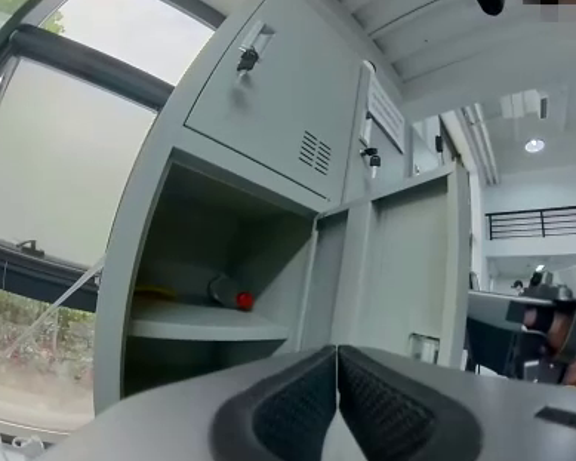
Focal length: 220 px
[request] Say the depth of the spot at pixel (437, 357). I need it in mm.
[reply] 143 mm.
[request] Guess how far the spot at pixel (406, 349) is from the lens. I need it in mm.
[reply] 180 mm.
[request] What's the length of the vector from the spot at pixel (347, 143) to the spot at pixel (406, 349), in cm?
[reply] 39.1 cm.
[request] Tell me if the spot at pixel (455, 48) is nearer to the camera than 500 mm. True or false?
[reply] False.
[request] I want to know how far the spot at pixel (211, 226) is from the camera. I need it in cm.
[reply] 65.0 cm.
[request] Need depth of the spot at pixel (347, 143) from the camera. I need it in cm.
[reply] 43.2 cm.
